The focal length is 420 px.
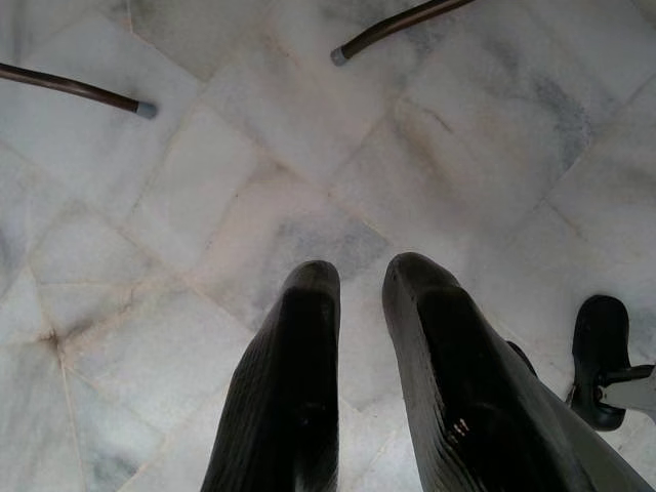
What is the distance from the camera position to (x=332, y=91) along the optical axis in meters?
0.697

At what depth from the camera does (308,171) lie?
69.5 cm

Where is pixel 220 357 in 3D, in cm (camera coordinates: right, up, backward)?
(-18.5, -18.8, -69.9)

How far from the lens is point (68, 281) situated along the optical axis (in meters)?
0.735

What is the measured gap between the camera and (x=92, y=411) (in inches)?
28.30

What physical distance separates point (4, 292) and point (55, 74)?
1.352 ft

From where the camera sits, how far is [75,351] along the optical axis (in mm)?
727

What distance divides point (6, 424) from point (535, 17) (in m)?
1.139

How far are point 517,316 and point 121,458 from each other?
0.704m

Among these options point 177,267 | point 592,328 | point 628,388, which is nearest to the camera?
point 628,388

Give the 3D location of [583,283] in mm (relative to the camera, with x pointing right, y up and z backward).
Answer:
(394, -59, -643)

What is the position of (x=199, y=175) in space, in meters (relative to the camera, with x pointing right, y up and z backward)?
(-0.227, 0.121, -0.717)

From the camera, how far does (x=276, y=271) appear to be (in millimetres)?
693

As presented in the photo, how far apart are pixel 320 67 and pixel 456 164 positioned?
282mm

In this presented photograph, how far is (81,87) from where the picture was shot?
660 mm

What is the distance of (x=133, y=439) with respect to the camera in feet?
2.328

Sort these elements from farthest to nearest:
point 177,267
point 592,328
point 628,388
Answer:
point 177,267, point 592,328, point 628,388

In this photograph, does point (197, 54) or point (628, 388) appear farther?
point (197, 54)

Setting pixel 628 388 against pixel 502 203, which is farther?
pixel 502 203

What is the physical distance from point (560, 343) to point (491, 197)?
252 millimetres

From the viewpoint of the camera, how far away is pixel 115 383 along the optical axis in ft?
2.352

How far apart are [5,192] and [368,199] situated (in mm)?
662
